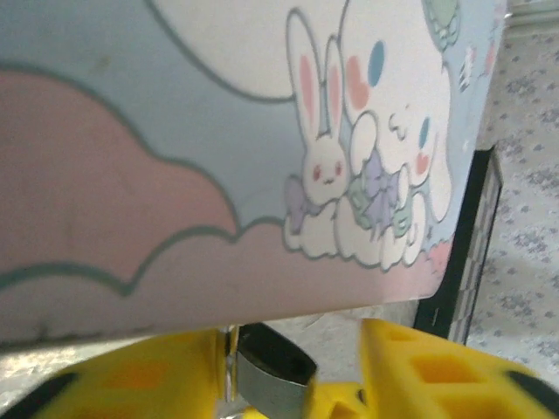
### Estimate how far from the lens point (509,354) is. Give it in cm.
59.9

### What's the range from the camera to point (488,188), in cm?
44.1

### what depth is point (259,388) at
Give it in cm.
10.0

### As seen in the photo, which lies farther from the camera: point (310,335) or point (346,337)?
point (346,337)

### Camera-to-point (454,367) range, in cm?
6.8

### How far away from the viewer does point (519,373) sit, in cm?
6.2

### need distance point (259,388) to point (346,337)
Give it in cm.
17.7

